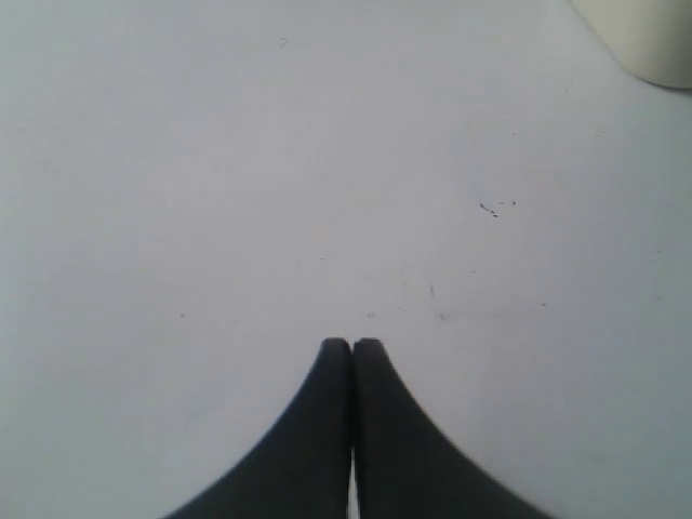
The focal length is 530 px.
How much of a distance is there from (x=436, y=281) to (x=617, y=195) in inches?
4.96

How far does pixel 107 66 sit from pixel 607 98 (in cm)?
37.9

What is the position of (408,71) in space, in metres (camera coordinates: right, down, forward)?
(0.049, -0.125, 0.408)

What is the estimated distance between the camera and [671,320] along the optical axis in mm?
248

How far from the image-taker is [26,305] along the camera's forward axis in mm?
264

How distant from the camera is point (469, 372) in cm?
23.1

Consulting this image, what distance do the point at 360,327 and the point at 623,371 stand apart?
11.4 centimetres

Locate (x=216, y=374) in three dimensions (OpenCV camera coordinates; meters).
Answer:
(-0.056, 0.061, 0.234)

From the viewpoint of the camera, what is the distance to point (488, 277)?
0.878ft

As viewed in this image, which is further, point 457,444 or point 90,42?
point 90,42

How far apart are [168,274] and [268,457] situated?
21.7 centimetres

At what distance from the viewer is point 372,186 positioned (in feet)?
1.046

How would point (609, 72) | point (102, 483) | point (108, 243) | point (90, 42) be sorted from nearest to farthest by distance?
point (102, 483), point (108, 243), point (609, 72), point (90, 42)

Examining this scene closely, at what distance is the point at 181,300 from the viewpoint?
10.33 inches

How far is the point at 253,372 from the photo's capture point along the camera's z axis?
233 mm

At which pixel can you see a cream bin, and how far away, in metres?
(649, 44), 0.358 metres

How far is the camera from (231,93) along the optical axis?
1.301ft
